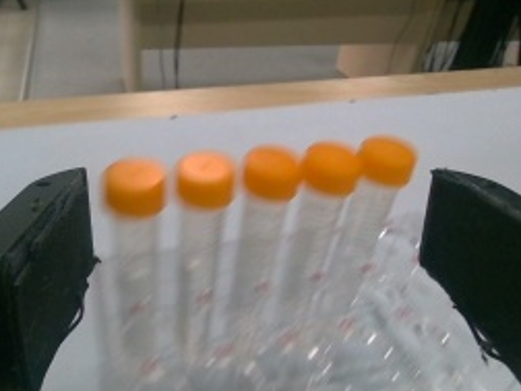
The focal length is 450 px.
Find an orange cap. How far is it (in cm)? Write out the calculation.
Position in the image: (133, 174)
Endpoints: (104, 187), (164, 187)
Span in pixels = 164 - 104 = 60 px
Actual span: about 1.9 cm
Depth = focal length * actual span / span in pixels = 450 * 1.9 / 60 = 14.2 cm
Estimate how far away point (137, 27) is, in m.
1.543
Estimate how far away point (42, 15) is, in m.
3.055
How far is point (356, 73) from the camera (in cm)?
220.7
